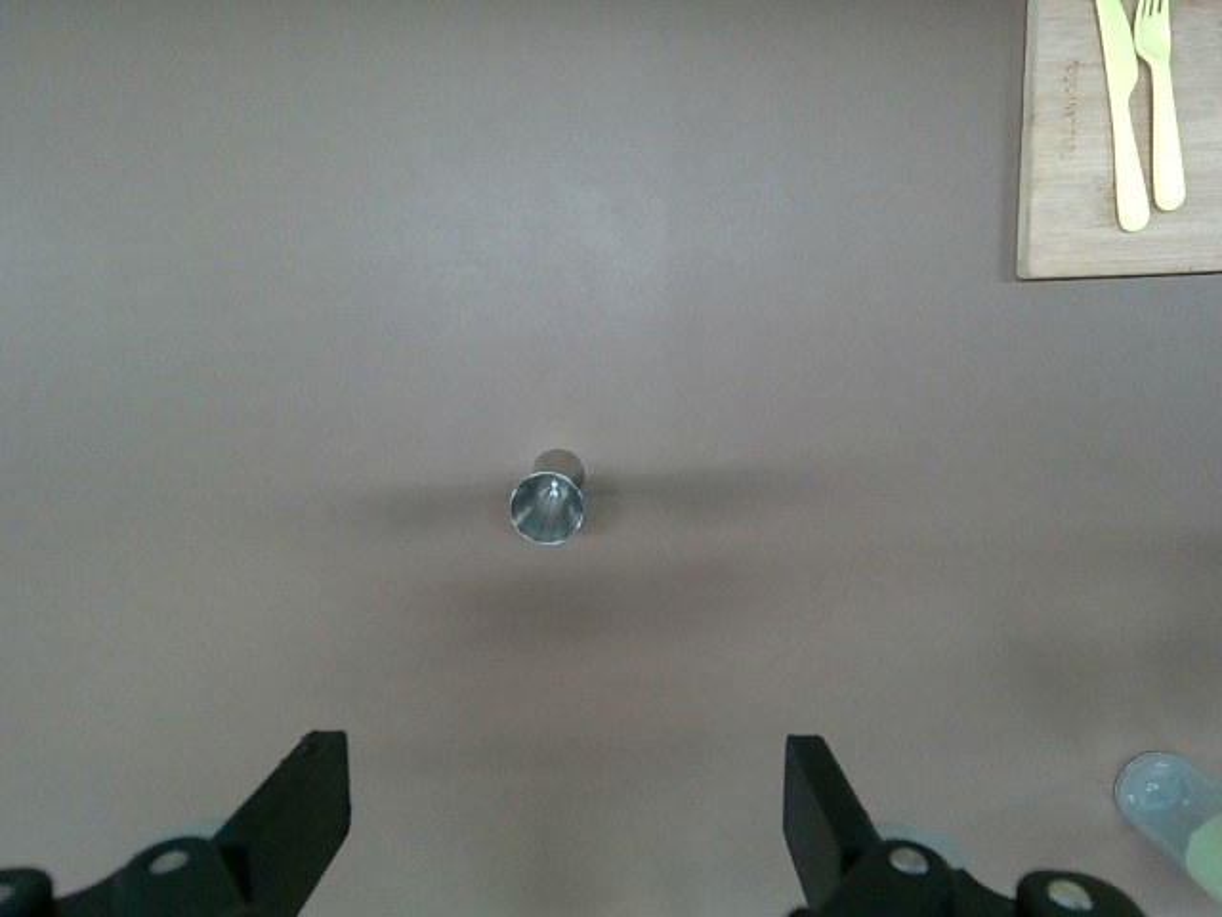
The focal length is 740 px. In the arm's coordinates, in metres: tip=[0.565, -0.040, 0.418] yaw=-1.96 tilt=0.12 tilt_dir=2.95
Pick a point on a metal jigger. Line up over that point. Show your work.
Metal jigger: pixel (547, 501)
Where the gripper would land: (592, 437)
Error right in the picture ≈ -0.029 m
Error up in the picture ≈ -0.024 m
Picture right, in the arm's axes = (cos(yaw), sin(yaw)) = (cos(-1.96), sin(-1.96)) = (-0.379, -0.925)
Picture up, in the arm's axes = (-sin(yaw), cos(yaw)) = (0.925, -0.379)
Move = error right · picture right + error up · picture up = -0.029 · (-0.379, -0.925) + (-0.024) · (0.925, -0.379) = (-0.011, 0.036) m
Target = tip + move = (0.565, -0.040) + (-0.011, 0.036) = (0.554, -0.004) m
Length of the move = √((-0.011)² + 0.036²) = 0.038 m
Lined up before moving (within 0.02 m)? 0.038 ≥ 0.02, so no
